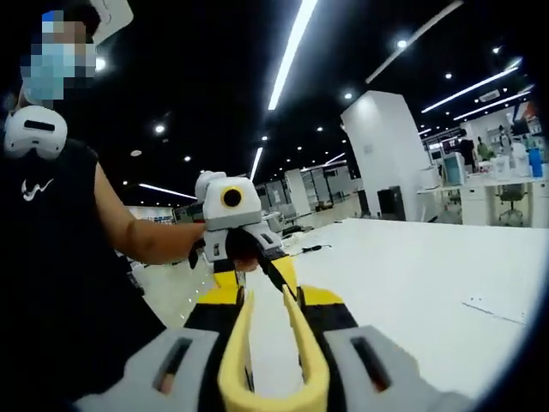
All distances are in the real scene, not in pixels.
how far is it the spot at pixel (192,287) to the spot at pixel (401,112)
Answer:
5.21 metres
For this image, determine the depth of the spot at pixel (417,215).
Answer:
2.21 metres
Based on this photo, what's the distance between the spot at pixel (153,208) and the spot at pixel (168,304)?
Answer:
4.11 metres
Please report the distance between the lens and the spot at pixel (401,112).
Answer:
2.33 metres
